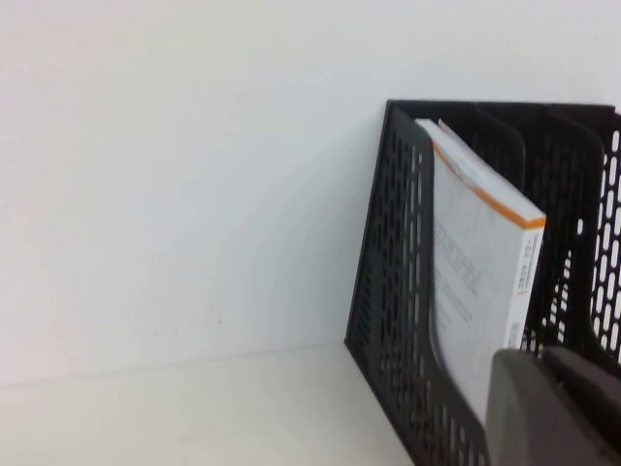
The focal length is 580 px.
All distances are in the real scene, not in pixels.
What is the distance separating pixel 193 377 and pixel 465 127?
35.5 centimetres

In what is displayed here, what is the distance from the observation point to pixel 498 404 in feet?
0.351

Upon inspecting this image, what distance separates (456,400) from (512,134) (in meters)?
0.229

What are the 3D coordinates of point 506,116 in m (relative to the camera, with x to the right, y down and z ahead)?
(0.193, -0.120, 0.570)

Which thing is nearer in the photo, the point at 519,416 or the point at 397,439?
the point at 519,416

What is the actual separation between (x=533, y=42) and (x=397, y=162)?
17.8 centimetres

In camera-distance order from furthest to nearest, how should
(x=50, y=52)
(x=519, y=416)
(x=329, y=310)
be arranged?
(x=329, y=310)
(x=50, y=52)
(x=519, y=416)

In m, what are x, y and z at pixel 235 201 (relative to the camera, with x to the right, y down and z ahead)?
(-0.064, -0.035, 0.521)

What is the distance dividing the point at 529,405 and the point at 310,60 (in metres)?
0.428

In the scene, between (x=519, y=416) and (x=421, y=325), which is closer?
(x=519, y=416)

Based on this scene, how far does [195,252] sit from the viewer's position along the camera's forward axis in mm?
534

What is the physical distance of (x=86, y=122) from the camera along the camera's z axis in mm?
445

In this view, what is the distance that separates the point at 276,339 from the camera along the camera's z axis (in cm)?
62.1

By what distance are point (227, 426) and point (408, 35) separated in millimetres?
376

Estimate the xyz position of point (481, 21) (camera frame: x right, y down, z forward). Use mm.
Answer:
(154, -193, 520)

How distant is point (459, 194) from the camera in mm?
414

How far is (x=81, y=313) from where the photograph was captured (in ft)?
1.720

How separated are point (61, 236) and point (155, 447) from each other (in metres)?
0.193

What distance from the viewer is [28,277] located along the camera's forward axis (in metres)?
0.490

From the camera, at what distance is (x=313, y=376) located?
602 millimetres

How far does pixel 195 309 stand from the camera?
1.854ft

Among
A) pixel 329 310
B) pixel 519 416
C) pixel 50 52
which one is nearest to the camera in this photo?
pixel 519 416
